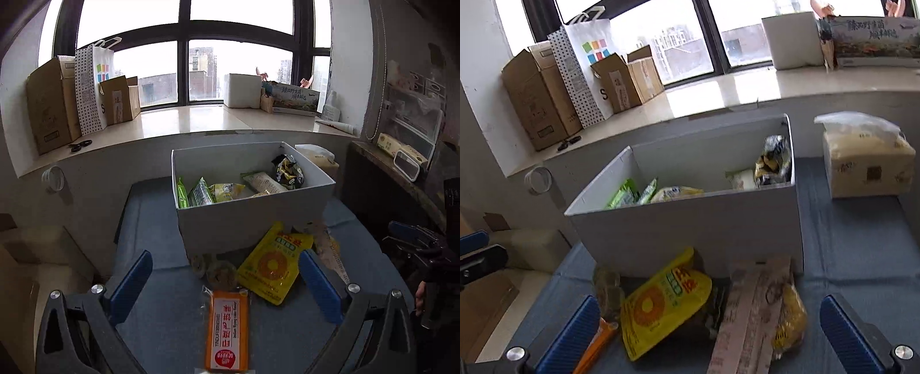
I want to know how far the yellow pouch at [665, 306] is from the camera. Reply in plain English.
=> Its depth is about 9.8 inches.
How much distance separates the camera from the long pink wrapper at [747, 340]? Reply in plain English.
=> Maybe 7.4 inches.
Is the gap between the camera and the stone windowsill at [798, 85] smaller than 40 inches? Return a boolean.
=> true
